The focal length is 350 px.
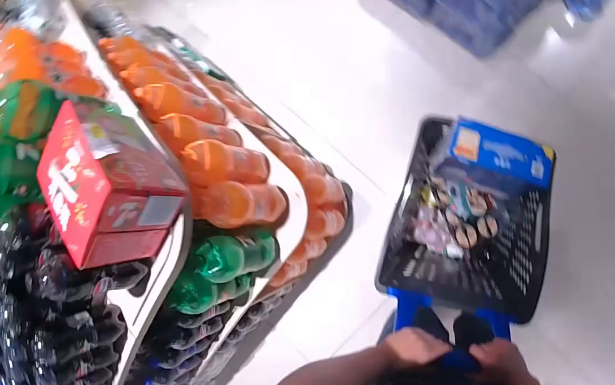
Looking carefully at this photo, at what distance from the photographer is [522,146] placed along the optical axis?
71.2 centimetres

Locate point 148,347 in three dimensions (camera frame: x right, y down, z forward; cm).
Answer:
(-46.8, 40.8, 83.5)

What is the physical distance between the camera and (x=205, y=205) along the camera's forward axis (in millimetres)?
689

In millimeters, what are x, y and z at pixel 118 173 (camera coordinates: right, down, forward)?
(-282, -32, 458)

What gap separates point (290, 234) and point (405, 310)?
0.381 metres

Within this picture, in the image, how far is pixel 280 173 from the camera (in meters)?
0.958

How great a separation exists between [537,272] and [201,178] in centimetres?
77.1

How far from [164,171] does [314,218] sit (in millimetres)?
614

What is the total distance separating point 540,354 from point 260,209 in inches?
46.54

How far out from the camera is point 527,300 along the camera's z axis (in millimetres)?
661

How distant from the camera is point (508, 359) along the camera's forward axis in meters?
0.439

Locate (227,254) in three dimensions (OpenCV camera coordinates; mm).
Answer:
(-176, 129, 728)

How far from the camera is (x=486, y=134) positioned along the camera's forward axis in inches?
28.87

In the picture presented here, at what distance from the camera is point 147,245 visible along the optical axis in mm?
566

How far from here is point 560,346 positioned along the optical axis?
3.384ft

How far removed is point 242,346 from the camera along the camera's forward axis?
1.429m
